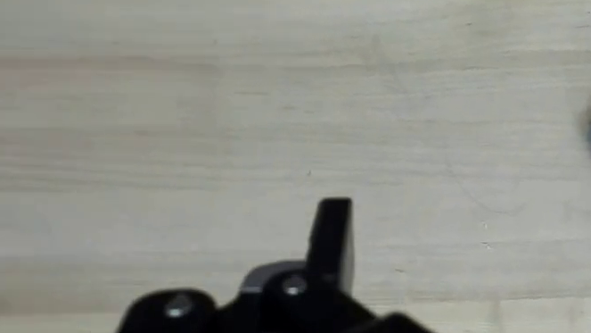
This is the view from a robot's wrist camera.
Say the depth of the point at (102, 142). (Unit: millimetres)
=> 434 millimetres
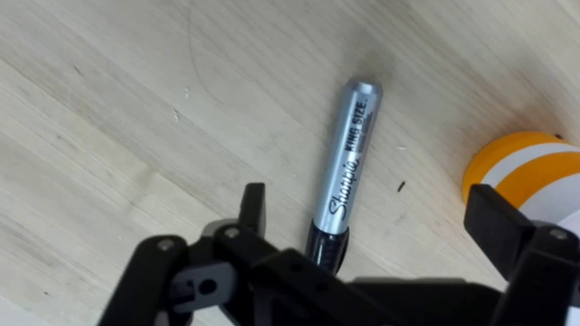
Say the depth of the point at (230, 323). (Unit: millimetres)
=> 284 millimetres
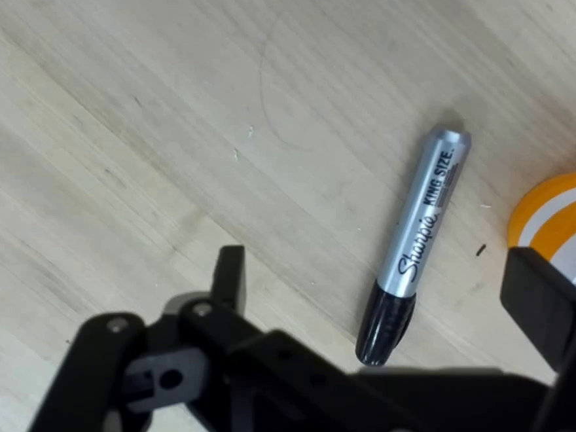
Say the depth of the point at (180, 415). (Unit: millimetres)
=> 338 millimetres
